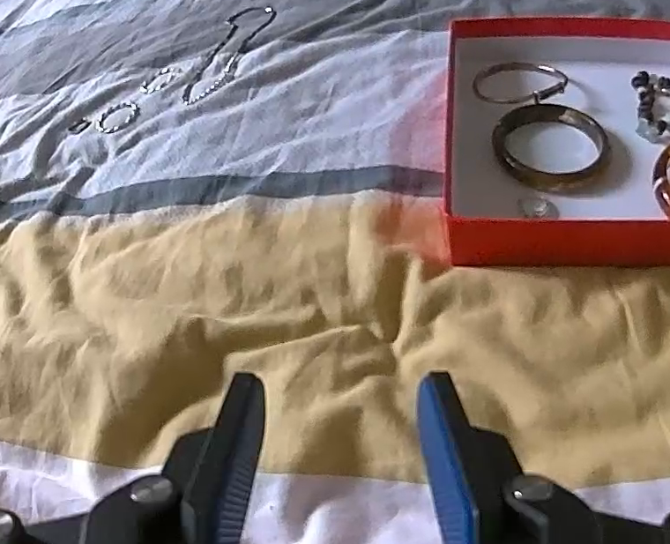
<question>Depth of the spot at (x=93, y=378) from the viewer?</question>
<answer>10.1 inches or so.</answer>
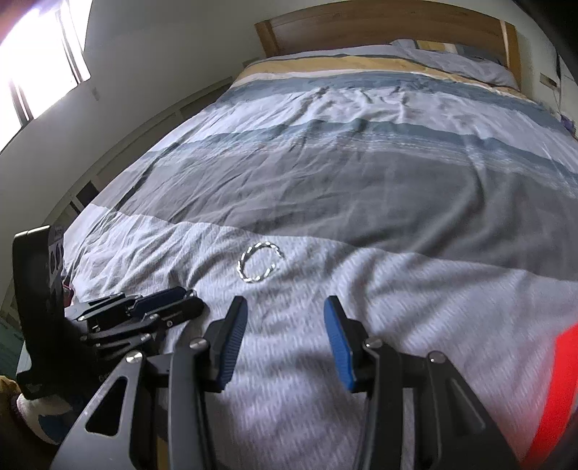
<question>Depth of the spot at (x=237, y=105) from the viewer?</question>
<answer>26.8 inches or so.</answer>
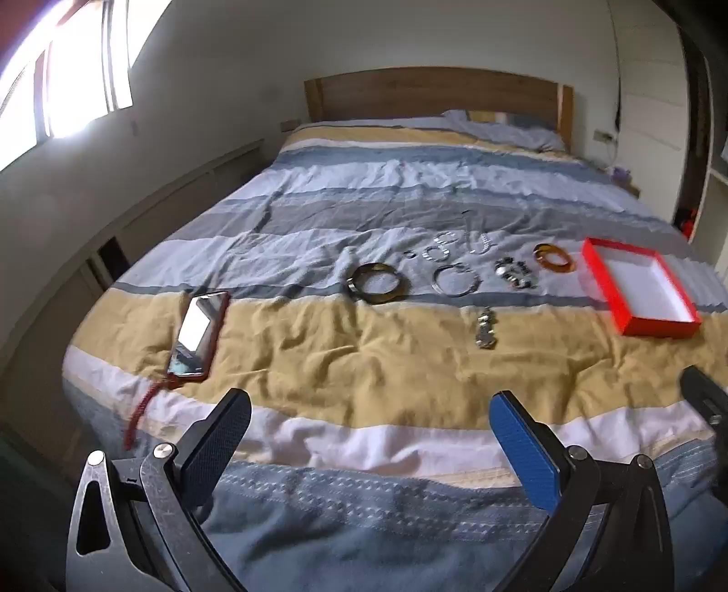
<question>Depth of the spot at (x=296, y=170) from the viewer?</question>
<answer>38.3 inches or so.</answer>
